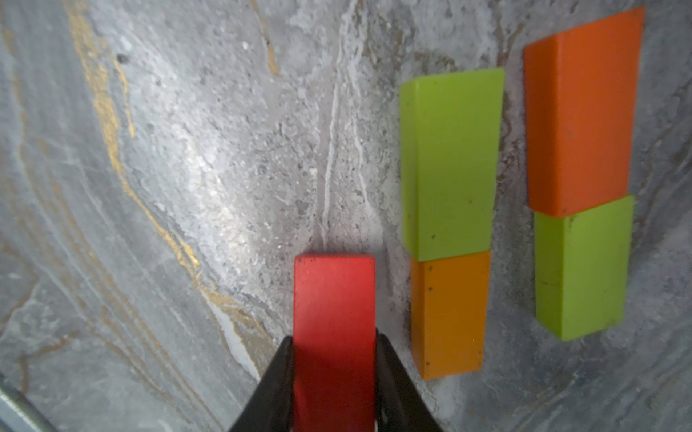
Question: Between the point at <604, 307> and the lime green rectangular block @ <449, 164>, which is at greater depth?
Answer: It's the point at <604, 307>.

Question: Find the distance between the dark orange rectangular block @ <582, 111> and the lime green rectangular block @ <449, 164>. A rough figure will do.
Answer: Around 50 mm, point to point.

Question: Which one is farther, camera-wise: the point at <192, 152> or the light orange rectangular block @ <449, 314>?
Answer: The light orange rectangular block @ <449, 314> sits farther back.

Question: Between the point at <604, 307> and the point at <192, 152>, what's the distance? A rough figure will do.
Answer: The distance is about 185 mm.

Question: How far is the red rectangular block @ <334, 300> located from the light orange rectangular block @ <449, 314>? A rough figure will do.
Answer: Roughly 55 mm.

Question: I'd like to know which is nearer the camera: the red rectangular block @ <334, 300> or the point at <520, 382>.
Answer: The red rectangular block @ <334, 300> is in front.

Question: Find the depth of the dark orange rectangular block @ <582, 111>. A rough figure will do.
Answer: 87 mm.

Question: Is it the point at <318, 161> or the point at <509, 236> that's farther from the camera?
Answer: The point at <509, 236>.

